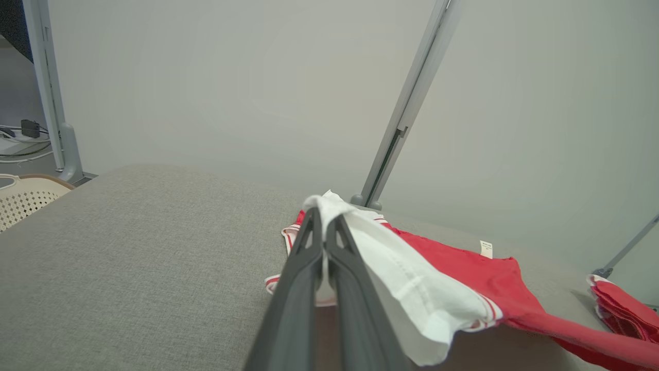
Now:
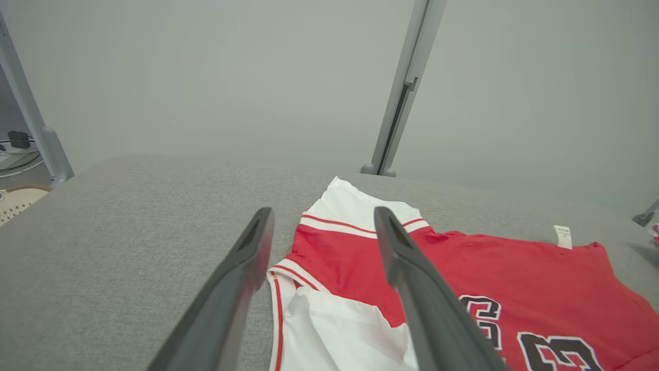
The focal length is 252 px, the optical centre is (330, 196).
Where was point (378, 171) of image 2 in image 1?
[366, 203]
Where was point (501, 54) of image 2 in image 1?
[480, 116]
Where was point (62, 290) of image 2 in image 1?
[100, 270]
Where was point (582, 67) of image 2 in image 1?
[549, 134]
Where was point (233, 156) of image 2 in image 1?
[236, 173]
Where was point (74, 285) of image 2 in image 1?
[110, 267]
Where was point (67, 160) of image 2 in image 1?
[77, 156]
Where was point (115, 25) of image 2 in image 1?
[151, 46]
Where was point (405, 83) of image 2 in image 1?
[397, 130]
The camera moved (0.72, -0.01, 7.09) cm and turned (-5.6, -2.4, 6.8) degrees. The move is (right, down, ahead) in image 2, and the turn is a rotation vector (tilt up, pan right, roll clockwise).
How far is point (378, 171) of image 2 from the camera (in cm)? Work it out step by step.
Same point in image 1: (366, 203)
Lens distortion: small
Without the rotation = (366, 203) rotated by (5.6, 2.4, -6.8) degrees = (376, 173)
Disparity in x = 376 - 378 = -2 px, too small to triangulate
Depth by eye ≈ 81.2 cm
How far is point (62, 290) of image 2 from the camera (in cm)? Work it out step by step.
Same point in image 1: (100, 270)
Lens distortion: too large to triangulate
Depth by eye ≈ 20.2 cm
